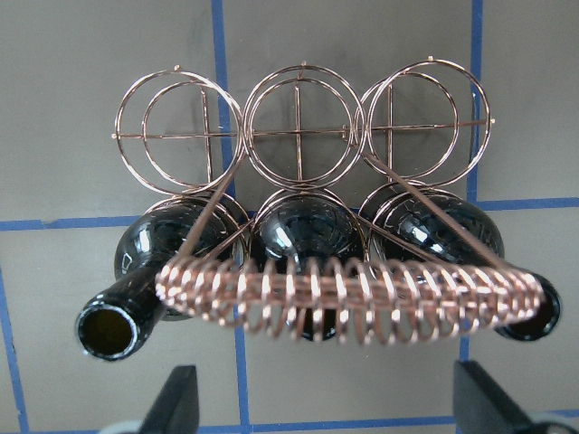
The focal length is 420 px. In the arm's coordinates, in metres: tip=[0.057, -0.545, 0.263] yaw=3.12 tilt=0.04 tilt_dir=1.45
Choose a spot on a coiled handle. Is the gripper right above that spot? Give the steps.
Coiled handle: pixel (409, 302)
Where the gripper would land: (304, 240)
Error right in the picture ≈ 0.015 m
Error up in the picture ≈ 0.049 m (measured in the arm's xy plane; from this camera angle, the point appears below the landing spot)
Picture right, in the arm's axes = (cos(yaw), sin(yaw)) = (cos(3.12), sin(3.12)) = (-1.000, 0.022)
Picture up, in the arm's axes = (-sin(yaw), cos(yaw)) = (-0.022, -1.000)
Move = error right · picture right + error up · picture up = 0.015 · (-1.000, 0.022) + 0.049 · (-0.022, -1.000) = (-0.016, -0.049) m
Goal = tip + move = (0.057, -0.545) + (-0.016, -0.049) = (0.041, -0.594) m
Distance to move = √((-0.016)² + (-0.049)²) = 0.052 m
Lined up (within 0.02 m)? 0.052 ≥ 0.02, so no
